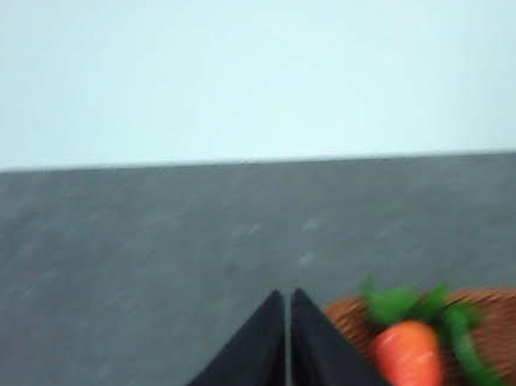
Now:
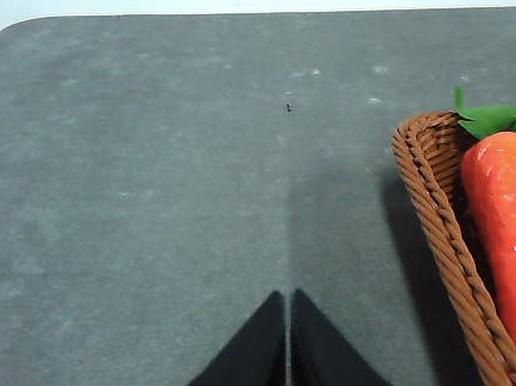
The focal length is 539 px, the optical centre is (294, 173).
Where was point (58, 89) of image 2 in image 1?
[16, 256]
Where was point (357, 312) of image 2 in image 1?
out of view
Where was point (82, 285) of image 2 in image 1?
out of view
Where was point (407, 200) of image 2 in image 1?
hidden
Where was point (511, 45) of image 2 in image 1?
[421, 198]
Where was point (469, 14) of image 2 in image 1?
[386, 164]
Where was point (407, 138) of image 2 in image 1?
hidden
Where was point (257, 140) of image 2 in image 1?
[202, 307]
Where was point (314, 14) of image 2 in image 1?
[253, 164]
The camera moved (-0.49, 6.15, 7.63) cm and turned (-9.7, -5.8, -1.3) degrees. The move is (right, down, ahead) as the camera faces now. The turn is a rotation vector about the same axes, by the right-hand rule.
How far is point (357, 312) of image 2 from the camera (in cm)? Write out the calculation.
Same point in image 1: out of view, so can't triangulate
Depth by eye: about 28.0 cm
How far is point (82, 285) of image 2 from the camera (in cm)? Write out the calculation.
Same point in image 1: out of view, so can't triangulate
Depth by eye: about 29.7 cm
